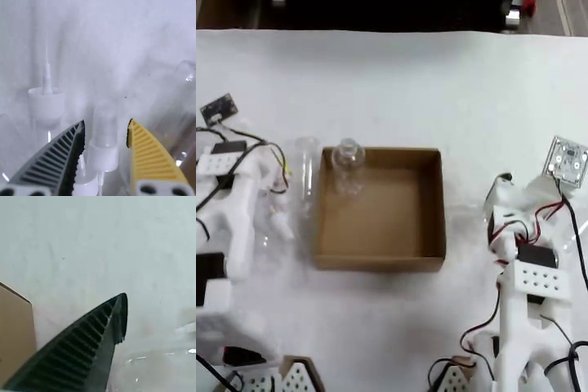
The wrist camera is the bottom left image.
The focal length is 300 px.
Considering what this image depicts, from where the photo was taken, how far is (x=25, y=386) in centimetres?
9.0

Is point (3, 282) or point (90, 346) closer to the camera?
point (90, 346)

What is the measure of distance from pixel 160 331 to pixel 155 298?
2.5cm

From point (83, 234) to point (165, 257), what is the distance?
0.240 feet

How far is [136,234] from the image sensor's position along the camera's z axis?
0.781 feet

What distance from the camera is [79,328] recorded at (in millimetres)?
115

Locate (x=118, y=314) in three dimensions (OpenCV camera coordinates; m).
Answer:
(0.009, 0.009, 0.131)

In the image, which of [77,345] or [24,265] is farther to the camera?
[24,265]

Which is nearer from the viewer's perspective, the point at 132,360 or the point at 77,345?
the point at 77,345

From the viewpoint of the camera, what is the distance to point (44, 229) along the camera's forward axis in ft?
0.875

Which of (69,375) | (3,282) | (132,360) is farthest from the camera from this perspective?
(3,282)

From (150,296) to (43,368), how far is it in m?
0.131

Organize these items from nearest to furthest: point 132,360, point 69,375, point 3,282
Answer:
point 69,375
point 132,360
point 3,282

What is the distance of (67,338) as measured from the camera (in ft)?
0.360

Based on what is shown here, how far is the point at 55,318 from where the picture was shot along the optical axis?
23.1 centimetres

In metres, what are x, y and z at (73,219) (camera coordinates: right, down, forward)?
(-0.022, -0.065, 0.262)

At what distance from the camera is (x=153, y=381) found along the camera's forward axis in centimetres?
19.2

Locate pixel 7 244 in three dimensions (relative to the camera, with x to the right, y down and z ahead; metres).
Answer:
(-0.076, -0.043, 0.272)

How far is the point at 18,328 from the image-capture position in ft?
0.667

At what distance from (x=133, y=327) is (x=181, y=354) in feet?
0.123

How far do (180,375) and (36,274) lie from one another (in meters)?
0.136

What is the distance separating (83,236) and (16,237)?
60mm

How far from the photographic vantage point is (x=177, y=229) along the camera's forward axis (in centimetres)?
22.9
